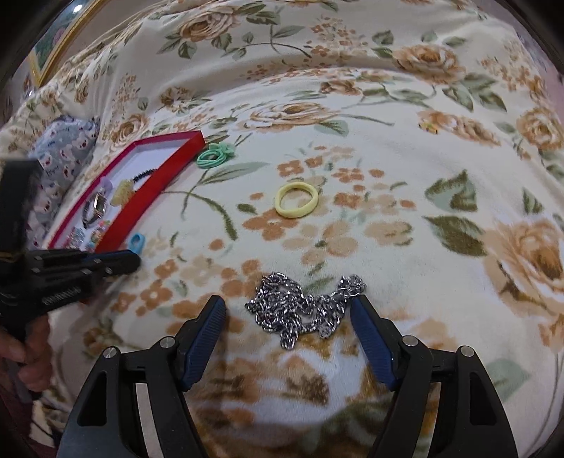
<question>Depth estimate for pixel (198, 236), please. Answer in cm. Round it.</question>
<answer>roughly 17 cm</answer>
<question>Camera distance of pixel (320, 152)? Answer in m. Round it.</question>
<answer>roughly 0.21 m</answer>
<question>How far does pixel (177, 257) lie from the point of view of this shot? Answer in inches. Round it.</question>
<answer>roughly 6 in</answer>
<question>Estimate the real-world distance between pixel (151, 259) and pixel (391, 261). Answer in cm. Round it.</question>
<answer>roughly 19 cm</answer>
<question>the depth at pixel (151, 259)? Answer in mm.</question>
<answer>roughly 165 mm</answer>
